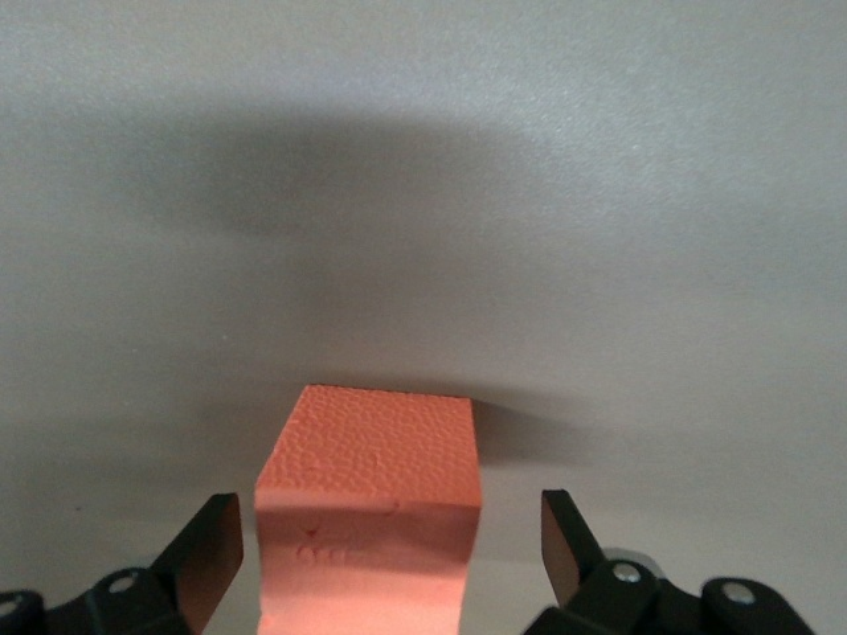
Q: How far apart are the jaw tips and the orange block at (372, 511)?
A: Close to 3.7 centimeters.
